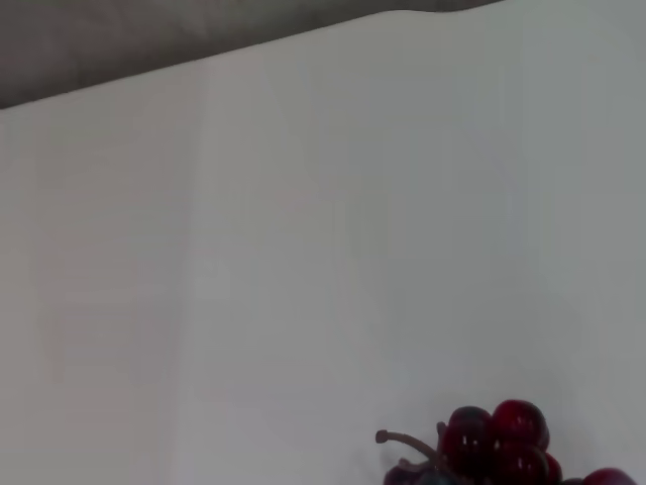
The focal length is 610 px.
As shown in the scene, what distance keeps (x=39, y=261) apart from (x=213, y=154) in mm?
139

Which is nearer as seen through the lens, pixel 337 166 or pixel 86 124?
pixel 337 166

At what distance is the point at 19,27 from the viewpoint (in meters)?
0.49

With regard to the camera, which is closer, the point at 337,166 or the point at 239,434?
the point at 239,434

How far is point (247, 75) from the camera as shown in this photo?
1.601 feet

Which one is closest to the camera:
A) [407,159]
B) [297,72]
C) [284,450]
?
[284,450]

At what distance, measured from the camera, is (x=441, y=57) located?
44.0 cm

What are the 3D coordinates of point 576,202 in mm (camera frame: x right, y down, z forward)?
(144, -24, 342)

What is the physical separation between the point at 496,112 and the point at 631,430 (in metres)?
0.21

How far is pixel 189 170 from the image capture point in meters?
0.44

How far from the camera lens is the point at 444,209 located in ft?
1.19

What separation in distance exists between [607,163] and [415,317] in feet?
0.47

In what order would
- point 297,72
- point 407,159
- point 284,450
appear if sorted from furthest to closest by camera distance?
point 297,72 → point 407,159 → point 284,450

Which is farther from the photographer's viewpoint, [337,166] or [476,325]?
[337,166]

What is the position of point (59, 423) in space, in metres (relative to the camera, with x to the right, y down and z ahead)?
(-0.138, 0.096, 0.334)

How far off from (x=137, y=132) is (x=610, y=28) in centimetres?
34.6

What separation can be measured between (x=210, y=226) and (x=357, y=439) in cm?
17.6

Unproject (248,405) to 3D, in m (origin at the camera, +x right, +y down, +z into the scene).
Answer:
(-0.034, 0.082, 0.314)

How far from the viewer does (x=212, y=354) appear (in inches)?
13.36

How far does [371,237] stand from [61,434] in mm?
201

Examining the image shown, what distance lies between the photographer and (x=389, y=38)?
1.536 feet

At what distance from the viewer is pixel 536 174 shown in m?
0.36

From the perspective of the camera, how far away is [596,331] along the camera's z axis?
0.29 meters
